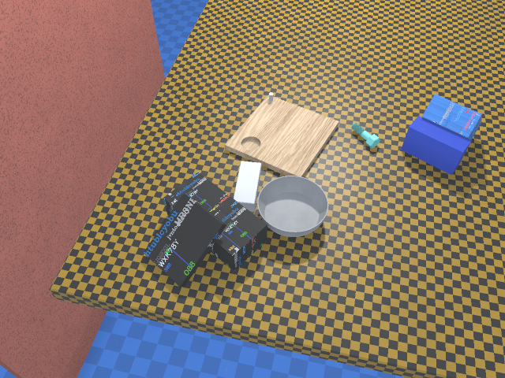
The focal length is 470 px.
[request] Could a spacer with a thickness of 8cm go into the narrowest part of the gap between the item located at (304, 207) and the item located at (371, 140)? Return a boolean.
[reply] true
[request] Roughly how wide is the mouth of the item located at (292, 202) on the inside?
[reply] 10cm
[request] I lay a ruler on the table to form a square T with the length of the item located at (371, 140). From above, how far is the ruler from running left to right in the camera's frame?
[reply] 34°
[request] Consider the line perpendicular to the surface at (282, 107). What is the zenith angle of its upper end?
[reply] 0°
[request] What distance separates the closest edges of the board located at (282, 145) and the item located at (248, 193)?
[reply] 1cm
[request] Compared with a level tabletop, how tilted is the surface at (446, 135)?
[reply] 0°
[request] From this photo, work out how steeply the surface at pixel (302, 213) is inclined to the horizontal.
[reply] 0°
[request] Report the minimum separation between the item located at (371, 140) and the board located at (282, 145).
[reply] 2cm
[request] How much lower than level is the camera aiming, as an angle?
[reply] 51°
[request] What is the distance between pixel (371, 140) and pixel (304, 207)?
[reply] 17cm
